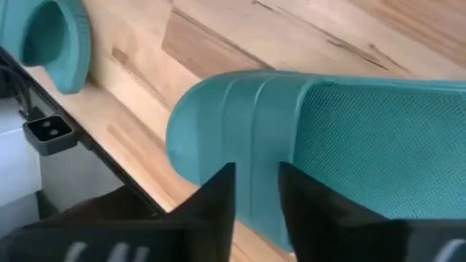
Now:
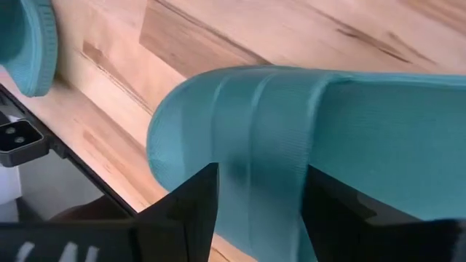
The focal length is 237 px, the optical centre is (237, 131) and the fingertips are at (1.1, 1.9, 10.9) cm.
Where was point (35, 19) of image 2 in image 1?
[74, 28]
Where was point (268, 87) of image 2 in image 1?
[265, 88]
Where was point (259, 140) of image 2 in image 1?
[258, 136]
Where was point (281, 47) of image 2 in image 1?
[282, 55]
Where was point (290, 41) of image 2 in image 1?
[289, 50]
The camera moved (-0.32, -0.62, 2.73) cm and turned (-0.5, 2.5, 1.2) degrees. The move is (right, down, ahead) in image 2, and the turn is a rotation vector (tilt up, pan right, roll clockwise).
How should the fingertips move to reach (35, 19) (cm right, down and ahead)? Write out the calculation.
In image 1: (74, 28)
Lens distortion: small
Corrected for the turn = (74, 28) rotated by (0.5, -2.5, -1.2) degrees = (55, 26)
Parallax in x = 55 - 35 = 20 px
Pixels from centre = 55 - 237 = -182 px
Depth = (focal length · move right - pixels from centre · move ahead) / parallax = (237 · (-0.32) - (-182) · 2.73) / 20 = (-75.84 - (-496.86)) / 20 = 421.02 / 20 = 21.1 cm
Right of the camera ≈ -18.2 cm
Down from the camera ≈ -10.1 cm
From the fingertips = (right, down, depth) - fingertips = (-18.2, -10.1, 21.1) - (1.1, 1.9, 10.9) = (-19.3, -12.0, 10.2) cm
Between the fingers? no
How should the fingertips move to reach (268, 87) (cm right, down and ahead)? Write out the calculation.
In image 1: (265, 88)
Lens distortion: small
Corrected for the turn = (265, 88) rotated by (0.5, -2.5, -1.2) degrees = (254, 86)
Parallax in x = 254 - 268 = -14 px
Pixels from centre = 254 - 237 = 17 px
Depth = (focal length · move right - pixels from centre · move ahead) / parallax = (237 · (-0.32) - 17 · 2.73) / (-14) = (-75.84 - 46.41) / (-14) = -122.25 / (-14) = 8.7 cm
Right of the camera = (x - centre x) · depth / focal length = (268 - 237) · 8.7 / 237 = 1.1 cm
Down from the camera = (y - centre y) · depth / focal length = (87 - 131) · 8.7 / 237 = -1.6 cm
From the fingertips = (right, down, depth) - fingertips = (1.1, -1.6, 8.7) - (1.1, 1.9, 10.9) = (0.0, -3.5, -2.2) cm
Between the fingers? no
